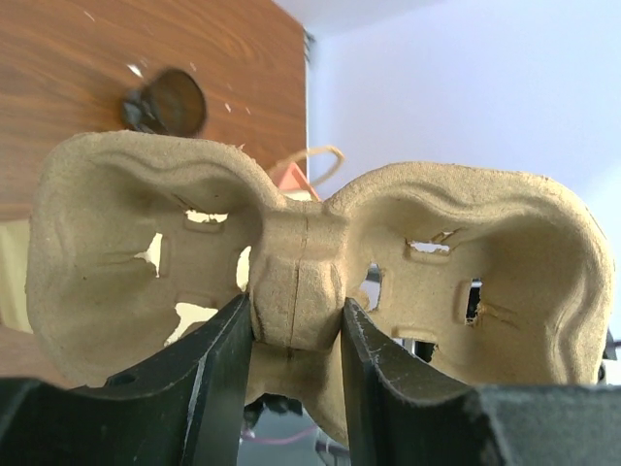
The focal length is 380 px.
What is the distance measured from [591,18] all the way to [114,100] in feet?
2.68

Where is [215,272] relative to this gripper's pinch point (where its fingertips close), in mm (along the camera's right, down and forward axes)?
(-36, -8, 19)

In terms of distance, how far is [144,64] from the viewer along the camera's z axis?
0.55m

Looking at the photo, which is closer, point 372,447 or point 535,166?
point 372,447

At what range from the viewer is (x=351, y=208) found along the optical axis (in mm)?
126

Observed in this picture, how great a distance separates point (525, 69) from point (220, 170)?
0.81 meters

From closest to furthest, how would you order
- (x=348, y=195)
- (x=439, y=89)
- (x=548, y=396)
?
(x=548, y=396)
(x=348, y=195)
(x=439, y=89)

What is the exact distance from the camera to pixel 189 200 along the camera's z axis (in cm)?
15.1

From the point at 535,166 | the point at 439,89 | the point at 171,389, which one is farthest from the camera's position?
the point at 439,89

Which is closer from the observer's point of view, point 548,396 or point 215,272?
point 548,396

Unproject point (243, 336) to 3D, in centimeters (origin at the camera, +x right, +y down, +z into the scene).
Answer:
(-2.3, 3.1, 11.7)

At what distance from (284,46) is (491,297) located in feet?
2.81

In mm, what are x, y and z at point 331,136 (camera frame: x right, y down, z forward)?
(37, -254, 965)

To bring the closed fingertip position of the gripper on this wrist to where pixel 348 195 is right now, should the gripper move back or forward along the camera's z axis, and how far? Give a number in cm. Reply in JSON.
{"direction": "back", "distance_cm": 2.2}

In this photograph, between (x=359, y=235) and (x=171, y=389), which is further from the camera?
(x=359, y=235)

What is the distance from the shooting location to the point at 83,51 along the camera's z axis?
477mm

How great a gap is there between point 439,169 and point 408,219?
0.02m

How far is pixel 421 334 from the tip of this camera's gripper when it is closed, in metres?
0.06

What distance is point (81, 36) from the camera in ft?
1.56

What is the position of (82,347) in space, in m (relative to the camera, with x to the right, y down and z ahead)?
(-0.093, 0.044, 0.148)

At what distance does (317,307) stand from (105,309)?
9.5 centimetres

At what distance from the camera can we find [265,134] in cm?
79.7

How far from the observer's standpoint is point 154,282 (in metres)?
0.17

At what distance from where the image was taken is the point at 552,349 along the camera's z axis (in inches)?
5.06

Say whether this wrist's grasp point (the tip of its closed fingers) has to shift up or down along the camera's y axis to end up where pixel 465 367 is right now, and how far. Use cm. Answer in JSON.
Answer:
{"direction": "down", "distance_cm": 3.0}

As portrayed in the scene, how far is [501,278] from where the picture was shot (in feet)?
0.49

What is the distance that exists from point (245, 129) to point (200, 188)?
641 mm
